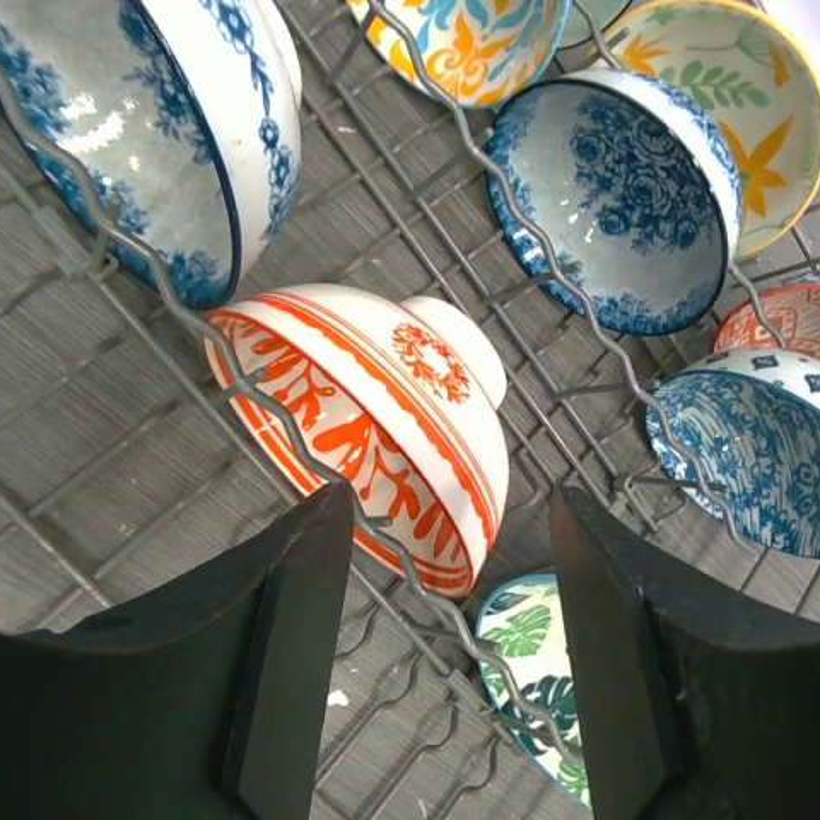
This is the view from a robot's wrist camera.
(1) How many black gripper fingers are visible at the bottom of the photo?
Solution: Two fingers
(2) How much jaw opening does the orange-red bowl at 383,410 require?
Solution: 8.9 cm.
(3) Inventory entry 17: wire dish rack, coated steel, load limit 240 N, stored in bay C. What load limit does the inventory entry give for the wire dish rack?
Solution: 240 N
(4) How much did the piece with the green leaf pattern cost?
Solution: The photo can't tell.
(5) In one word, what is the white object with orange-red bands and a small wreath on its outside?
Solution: Bowl
